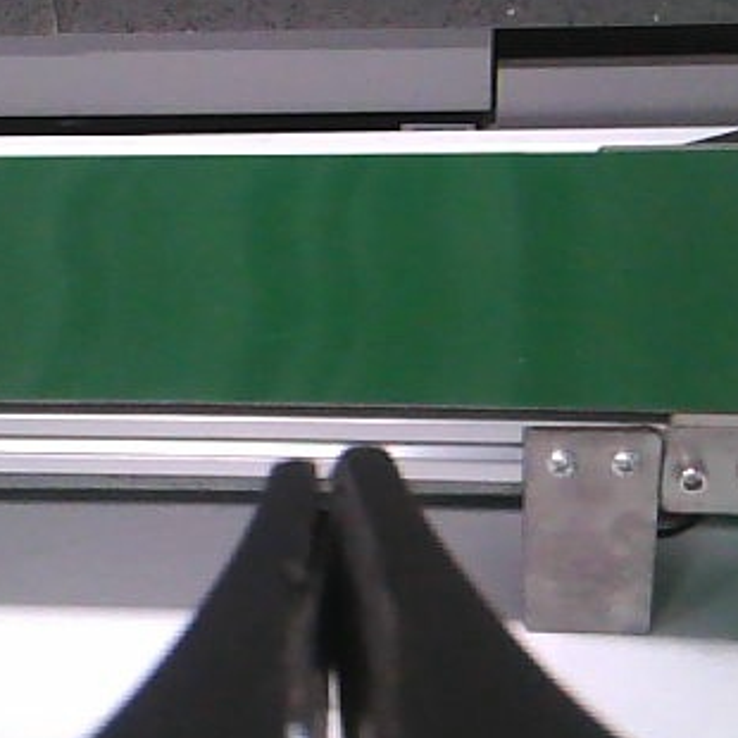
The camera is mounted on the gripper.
Grasp planning: width of the metal bracket? About 3.3 centimeters.
